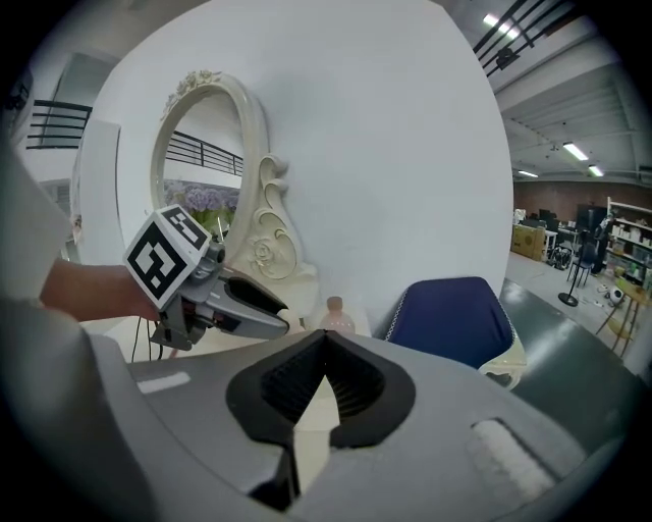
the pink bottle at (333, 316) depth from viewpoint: 0.285 m
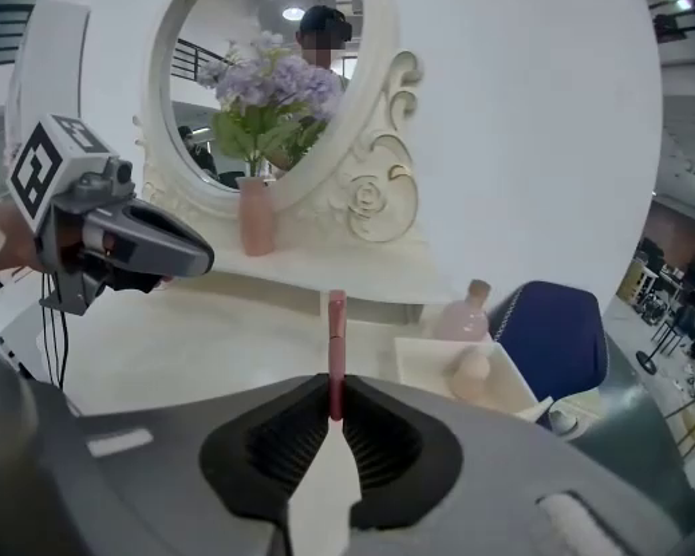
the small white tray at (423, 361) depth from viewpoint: 0.234 m
